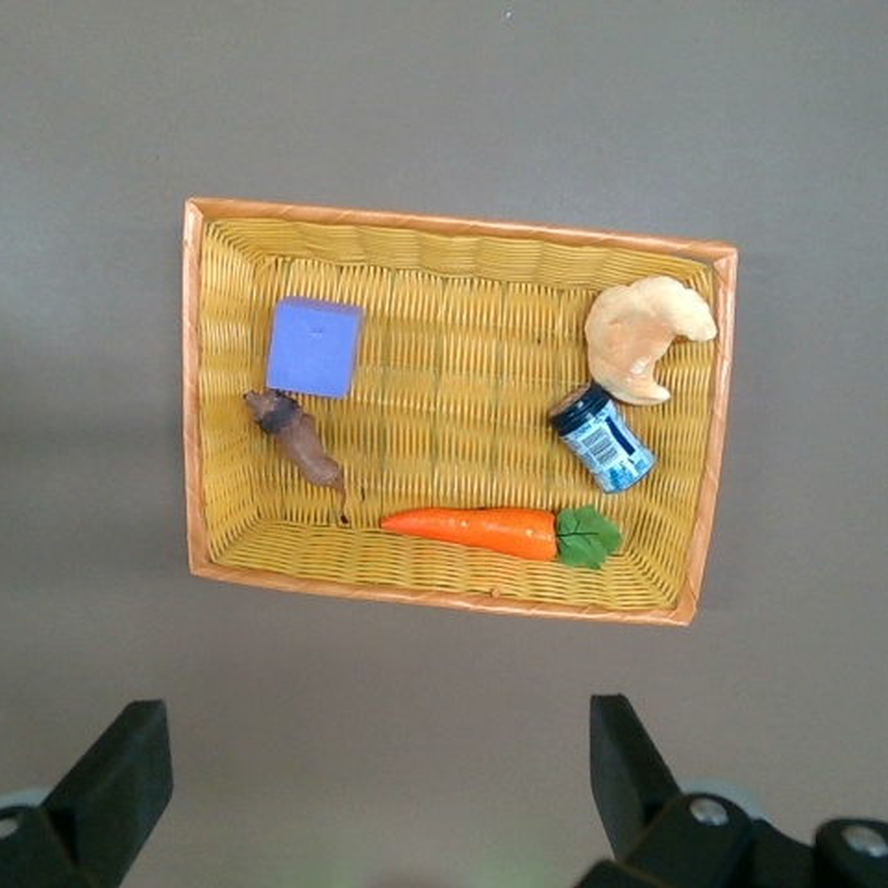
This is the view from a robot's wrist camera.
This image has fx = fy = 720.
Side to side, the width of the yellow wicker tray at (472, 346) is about 0.391 m.
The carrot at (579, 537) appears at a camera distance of 0.565 m.
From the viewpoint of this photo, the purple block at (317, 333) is 0.514 m away.
